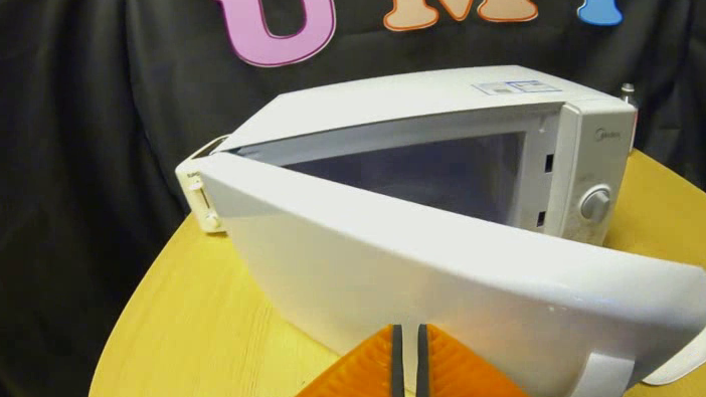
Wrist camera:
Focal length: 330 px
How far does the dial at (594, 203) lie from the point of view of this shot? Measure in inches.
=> I'd say 9.8 inches.
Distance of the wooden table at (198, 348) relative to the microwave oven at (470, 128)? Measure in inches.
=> Somewhere around 17.5 inches.
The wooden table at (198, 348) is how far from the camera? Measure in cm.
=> The camera is 35.7 centimetres from the wooden table at (198, 348).
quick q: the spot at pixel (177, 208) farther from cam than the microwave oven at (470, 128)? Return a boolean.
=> True
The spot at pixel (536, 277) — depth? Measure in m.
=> It's roughly 0.093 metres from the lens.
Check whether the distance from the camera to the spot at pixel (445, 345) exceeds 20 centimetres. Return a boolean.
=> False
